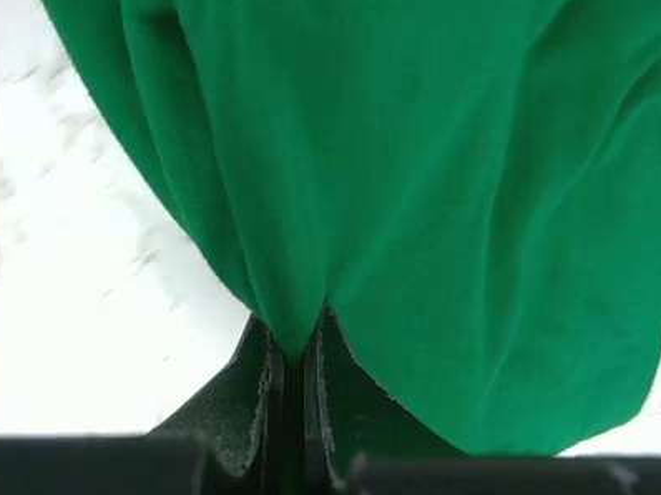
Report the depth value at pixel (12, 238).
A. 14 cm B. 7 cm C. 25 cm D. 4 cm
C
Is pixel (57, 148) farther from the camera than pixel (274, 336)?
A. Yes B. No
A
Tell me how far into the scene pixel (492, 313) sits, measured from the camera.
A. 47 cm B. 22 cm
B
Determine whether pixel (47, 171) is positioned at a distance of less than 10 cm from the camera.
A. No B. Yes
A
